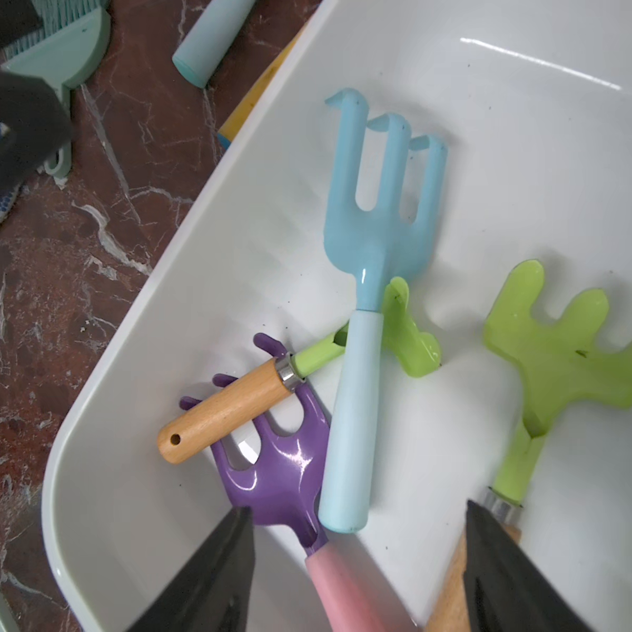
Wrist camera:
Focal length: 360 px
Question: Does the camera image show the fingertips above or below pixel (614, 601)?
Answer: Above.

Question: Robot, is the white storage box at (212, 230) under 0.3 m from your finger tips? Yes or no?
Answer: Yes.

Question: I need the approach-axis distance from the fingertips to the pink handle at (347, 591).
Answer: 36 mm.

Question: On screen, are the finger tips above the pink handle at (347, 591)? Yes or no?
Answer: Yes.

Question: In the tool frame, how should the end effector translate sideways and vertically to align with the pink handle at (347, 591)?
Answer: 4 mm left; 98 mm down.

